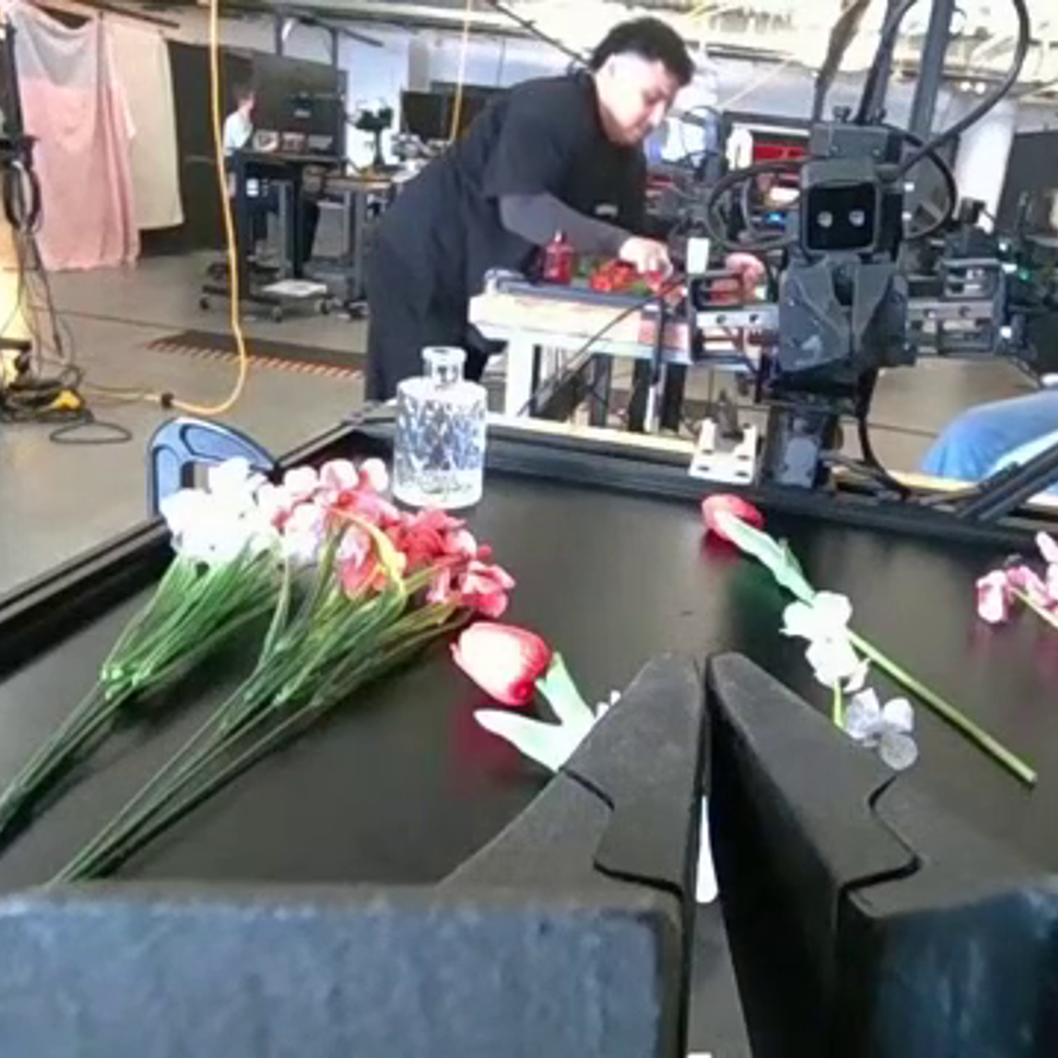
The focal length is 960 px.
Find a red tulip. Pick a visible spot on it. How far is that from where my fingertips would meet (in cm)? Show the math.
Where the fingertips would meet: pixel (708, 703), depth ≈ 11.0 cm
Red tulip: pixel (501, 650), depth ≈ 43.9 cm
Ahead = object depth - fingertip depth = 43.9 - 11.0 = 32.9 cm
Right of the fingertips ≈ -6.5 cm
Down from the fingertips ≈ 3.3 cm
Distance = √(ahead² + right² + down²) = √(32.9² + (-6.5)² + 3.3²) = 33.7 cm
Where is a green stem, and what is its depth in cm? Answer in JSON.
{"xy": [950, 715], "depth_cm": 47.2}
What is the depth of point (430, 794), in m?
0.376
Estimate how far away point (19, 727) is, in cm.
38.8
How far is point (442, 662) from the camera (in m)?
0.475
